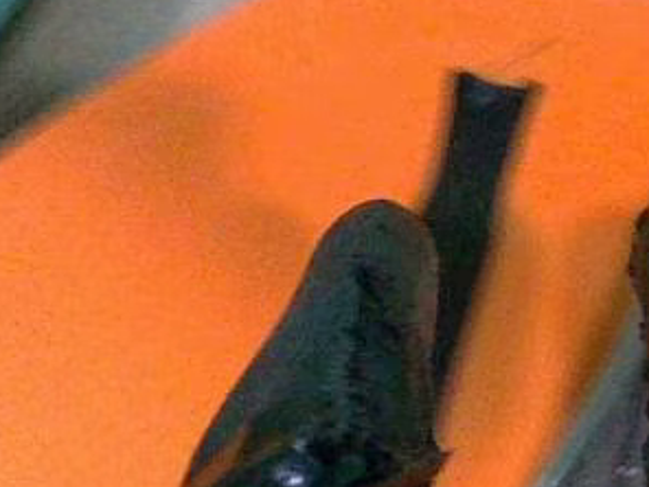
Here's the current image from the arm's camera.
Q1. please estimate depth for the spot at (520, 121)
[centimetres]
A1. 14.5

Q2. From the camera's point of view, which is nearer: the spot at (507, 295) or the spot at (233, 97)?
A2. spot at (507, 295)

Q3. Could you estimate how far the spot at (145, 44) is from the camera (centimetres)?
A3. 18.9

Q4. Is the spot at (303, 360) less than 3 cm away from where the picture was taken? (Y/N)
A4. N.

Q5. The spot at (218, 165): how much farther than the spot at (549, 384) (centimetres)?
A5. 2.4

